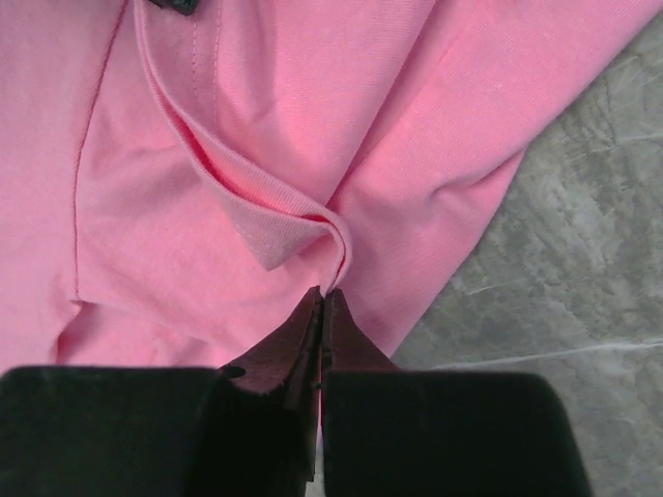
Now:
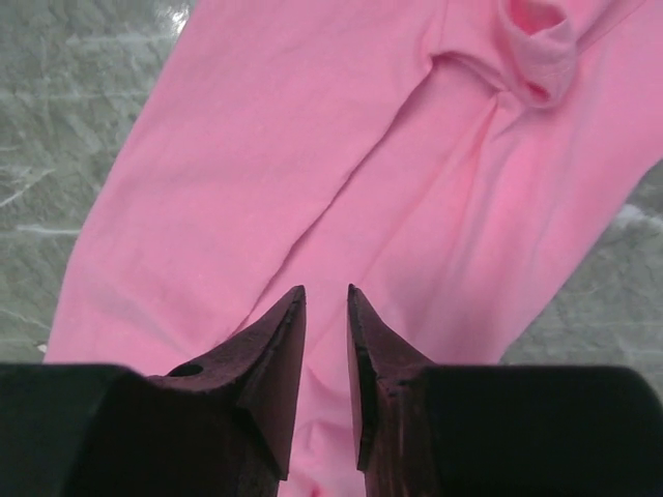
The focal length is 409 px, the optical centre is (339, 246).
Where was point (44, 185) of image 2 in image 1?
out of view
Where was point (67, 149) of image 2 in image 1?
out of view
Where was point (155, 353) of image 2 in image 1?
out of view
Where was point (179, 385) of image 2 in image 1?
on the gripper
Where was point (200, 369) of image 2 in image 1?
on the gripper
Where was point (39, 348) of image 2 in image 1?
out of view
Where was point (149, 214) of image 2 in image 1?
out of view
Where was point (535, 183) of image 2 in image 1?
hidden
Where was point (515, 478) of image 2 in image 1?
on the gripper
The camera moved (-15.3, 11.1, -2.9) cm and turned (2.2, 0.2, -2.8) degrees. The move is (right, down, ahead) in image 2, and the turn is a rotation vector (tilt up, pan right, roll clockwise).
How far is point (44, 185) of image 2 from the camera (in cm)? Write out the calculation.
Match in image 1: out of view, so can't triangulate
Depth: about 24.7 cm
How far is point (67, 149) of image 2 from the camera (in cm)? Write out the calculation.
Match in image 1: out of view, so can't triangulate
Depth: about 23.9 cm
